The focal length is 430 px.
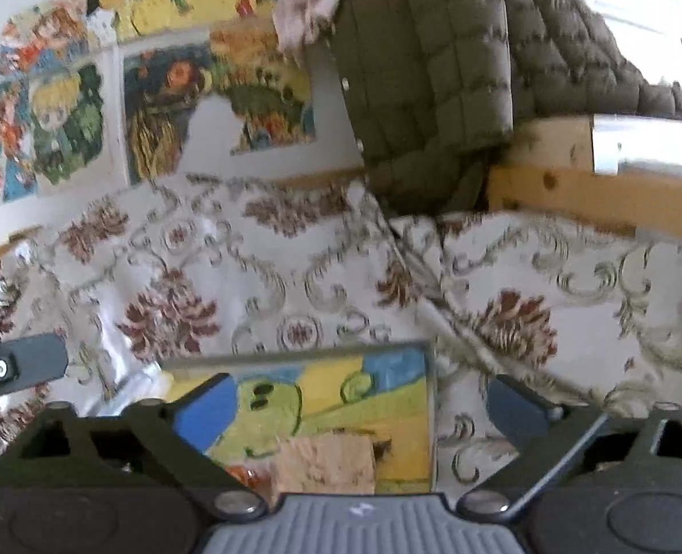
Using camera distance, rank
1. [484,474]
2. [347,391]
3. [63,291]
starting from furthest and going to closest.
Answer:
[63,291] > [347,391] > [484,474]

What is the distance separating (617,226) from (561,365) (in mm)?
208

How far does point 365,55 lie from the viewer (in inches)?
29.96

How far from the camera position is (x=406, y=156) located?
0.779 m

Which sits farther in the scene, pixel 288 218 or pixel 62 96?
pixel 62 96

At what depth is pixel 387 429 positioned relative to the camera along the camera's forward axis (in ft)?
1.131

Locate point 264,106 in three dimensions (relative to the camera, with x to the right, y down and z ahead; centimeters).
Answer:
(-20.7, -45.3, 106.3)

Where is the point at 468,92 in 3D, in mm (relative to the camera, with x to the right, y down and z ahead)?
(192, -281, 583)

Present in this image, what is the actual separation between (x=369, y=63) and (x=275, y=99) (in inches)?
15.09

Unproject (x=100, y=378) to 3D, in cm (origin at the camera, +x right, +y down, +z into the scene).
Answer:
(-32.2, 13.4, 49.2)

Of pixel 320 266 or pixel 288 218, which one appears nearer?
pixel 320 266

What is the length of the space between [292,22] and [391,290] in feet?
2.427

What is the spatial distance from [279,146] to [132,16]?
0.587 metres

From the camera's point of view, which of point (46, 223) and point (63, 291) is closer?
point (63, 291)

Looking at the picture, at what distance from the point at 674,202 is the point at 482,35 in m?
0.412

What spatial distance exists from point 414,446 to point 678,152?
1.921 feet

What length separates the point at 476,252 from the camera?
54.5 cm

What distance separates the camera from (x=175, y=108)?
1017 mm

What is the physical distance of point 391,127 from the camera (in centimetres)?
78.5

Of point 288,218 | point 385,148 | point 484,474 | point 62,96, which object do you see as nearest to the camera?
point 484,474

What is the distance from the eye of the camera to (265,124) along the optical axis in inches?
42.37

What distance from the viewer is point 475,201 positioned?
2.271 ft

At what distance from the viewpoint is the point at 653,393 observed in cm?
21.8
